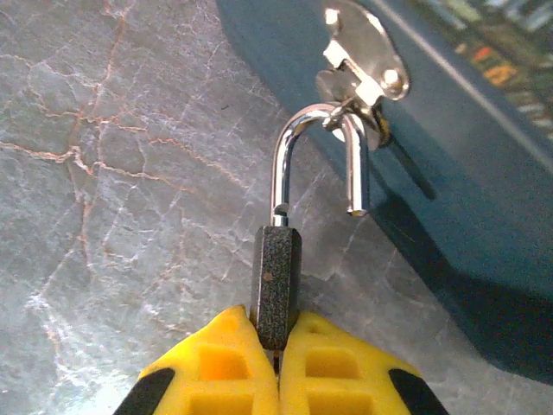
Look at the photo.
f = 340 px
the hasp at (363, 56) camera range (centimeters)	6.1
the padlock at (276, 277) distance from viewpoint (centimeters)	7.8
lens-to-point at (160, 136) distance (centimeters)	12.7
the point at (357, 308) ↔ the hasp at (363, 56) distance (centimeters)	7.6
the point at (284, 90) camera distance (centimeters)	11.5
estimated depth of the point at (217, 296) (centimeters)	11.0
